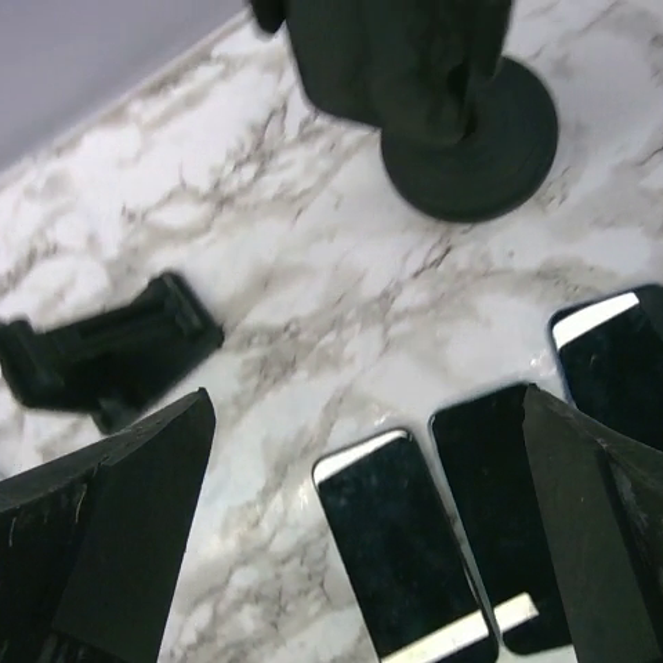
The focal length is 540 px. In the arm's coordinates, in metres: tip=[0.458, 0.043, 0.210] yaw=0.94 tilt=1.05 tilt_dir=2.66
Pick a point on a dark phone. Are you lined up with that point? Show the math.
Dark phone: at (478, 434)
Where the gripper would land if lowered vertically: (457, 415)
Gap right in the picture ~ 0.012 m
Gap up in the picture ~ -0.011 m
Picture right, in the arm's axes = (cos(yaw), sin(yaw)) = (cos(0.94), sin(0.94)) = (0.590, 0.808)
Picture up, in the arm's axes = (-sin(yaw), cos(yaw)) = (-0.808, 0.590)
Move = gap right * picture right + gap up * picture up = 0.012 * (0.590, 0.808) + (-0.011) * (-0.808, 0.590) = (0.016, 0.003) m
Goal = tip + move = (0.458, 0.043) + (0.016, 0.003) = (0.474, 0.046) m
Distance to move = sqrt(0.016**2 + 0.003**2) = 0.016 m
Lined up (within 0.02 m)? 0.016 < 0.02, so yes
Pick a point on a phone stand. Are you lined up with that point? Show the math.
Phone stand: at (107, 365)
Where the gripper would land if lowered vertically: (457, 415)
Gap right in the picture ~ -0.221 m
Gap up in the picture ~ 0.034 m
Picture right, in the arm's axes = (cos(yaw), sin(yaw)) = (cos(0.94), sin(0.94)) = (0.590, 0.808)
Picture up, in the arm's axes = (-sin(yaw), cos(yaw)) = (-0.808, 0.590)
Move = gap right * picture right + gap up * picture up = -0.221 * (0.590, 0.808) + 0.034 * (-0.808, 0.590) = (-0.158, -0.159) m
Goal = tip + move = (0.458, 0.043) + (-0.158, -0.159) = (0.300, -0.116) m
Distance to move = sqrt((-0.158)**2 + (-0.159)**2) = 0.224 m
Lined up (within 0.02 m)? 0.224 >= 0.02, so no
